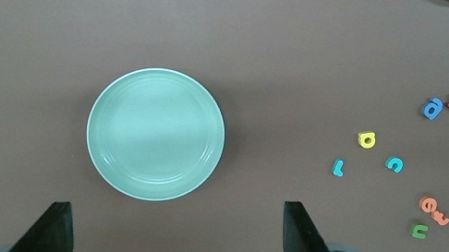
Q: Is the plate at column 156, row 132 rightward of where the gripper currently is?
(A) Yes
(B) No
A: (B)
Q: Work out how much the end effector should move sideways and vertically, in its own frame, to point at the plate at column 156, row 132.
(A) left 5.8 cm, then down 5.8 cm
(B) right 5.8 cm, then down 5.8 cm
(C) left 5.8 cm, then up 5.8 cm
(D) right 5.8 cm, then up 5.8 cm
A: (A)
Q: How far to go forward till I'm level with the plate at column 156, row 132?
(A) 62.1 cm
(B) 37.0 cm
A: (B)
